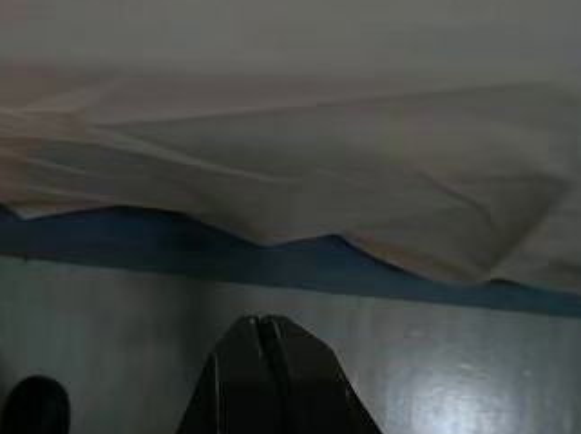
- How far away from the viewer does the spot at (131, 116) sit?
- 279 mm
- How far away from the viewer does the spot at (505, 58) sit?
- 258 mm
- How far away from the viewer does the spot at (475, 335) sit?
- 682 mm
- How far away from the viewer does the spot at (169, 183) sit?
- 332 mm
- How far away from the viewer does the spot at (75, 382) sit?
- 710 mm
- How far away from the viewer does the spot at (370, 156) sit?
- 285 mm
